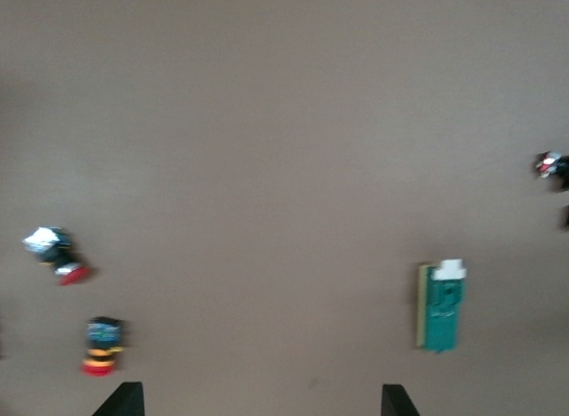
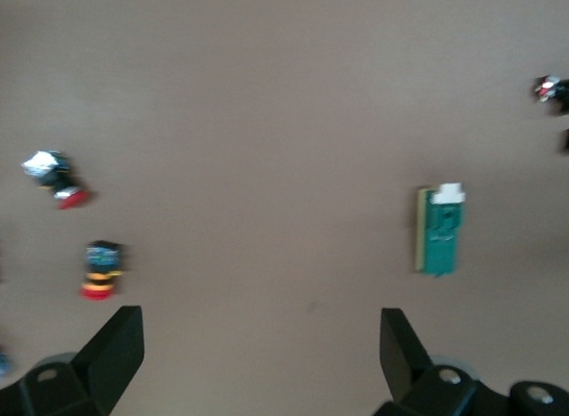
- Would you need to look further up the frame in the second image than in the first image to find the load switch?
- yes
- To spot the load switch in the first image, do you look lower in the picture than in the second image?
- yes
